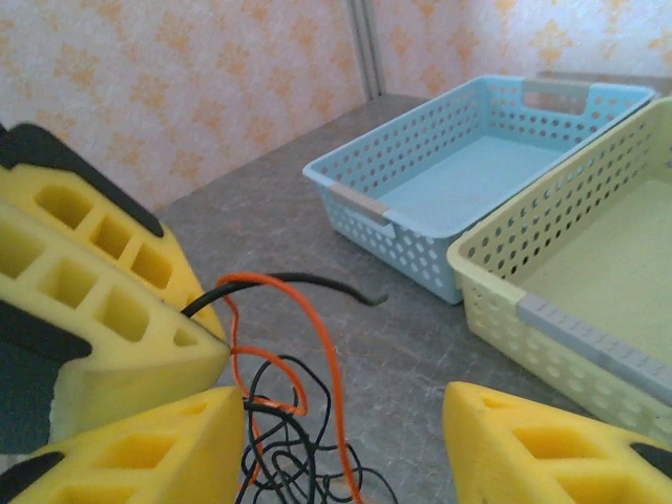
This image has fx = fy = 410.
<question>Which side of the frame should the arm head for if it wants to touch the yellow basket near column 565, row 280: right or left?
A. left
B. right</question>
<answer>B</answer>
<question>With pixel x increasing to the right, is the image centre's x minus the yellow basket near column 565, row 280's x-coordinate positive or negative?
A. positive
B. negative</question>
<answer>B</answer>
